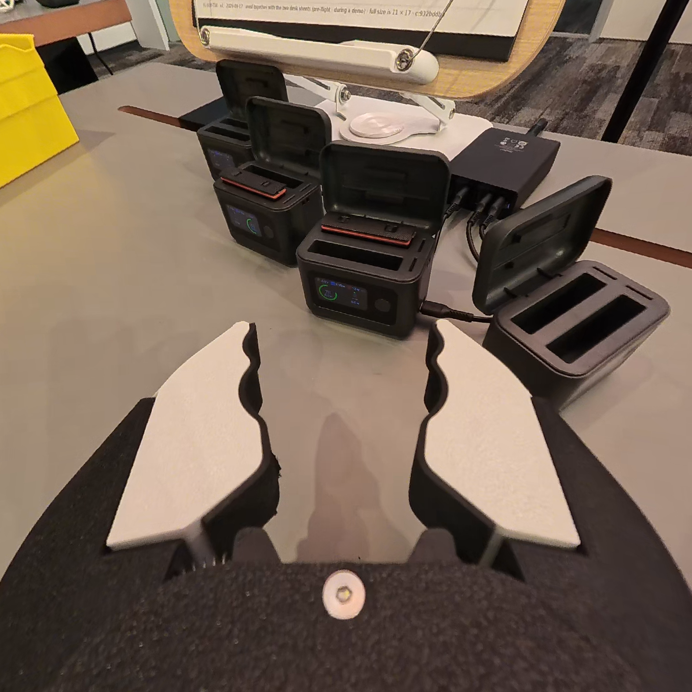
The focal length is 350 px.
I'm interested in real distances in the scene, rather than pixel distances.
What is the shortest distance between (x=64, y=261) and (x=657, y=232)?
1.567 ft

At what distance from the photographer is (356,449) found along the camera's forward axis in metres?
0.183

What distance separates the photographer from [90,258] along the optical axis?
30.0 cm

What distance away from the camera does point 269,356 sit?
0.736ft

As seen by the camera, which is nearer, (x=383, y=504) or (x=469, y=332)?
(x=383, y=504)

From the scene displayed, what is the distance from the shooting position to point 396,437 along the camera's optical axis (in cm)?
18.7

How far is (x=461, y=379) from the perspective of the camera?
96 millimetres

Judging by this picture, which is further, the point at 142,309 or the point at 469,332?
the point at 142,309

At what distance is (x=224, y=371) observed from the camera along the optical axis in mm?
98

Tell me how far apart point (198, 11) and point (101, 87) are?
0.406m

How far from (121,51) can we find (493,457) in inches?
190.20

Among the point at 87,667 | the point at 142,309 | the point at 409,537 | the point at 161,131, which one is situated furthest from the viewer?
the point at 161,131

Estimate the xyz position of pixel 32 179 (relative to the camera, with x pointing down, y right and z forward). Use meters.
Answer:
(-0.187, -0.351, 0.396)

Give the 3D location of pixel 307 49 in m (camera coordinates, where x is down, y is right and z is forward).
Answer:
(-0.213, -0.027, 0.256)

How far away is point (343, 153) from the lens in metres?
0.204

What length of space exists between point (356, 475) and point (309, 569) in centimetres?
12.7

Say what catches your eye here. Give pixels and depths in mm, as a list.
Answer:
- black power hub (506, 157): 305 mm
- orange-edged battery (367, 237): 208 mm
- white stand (332, 48): 248 mm

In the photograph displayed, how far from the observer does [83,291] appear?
10.78 inches
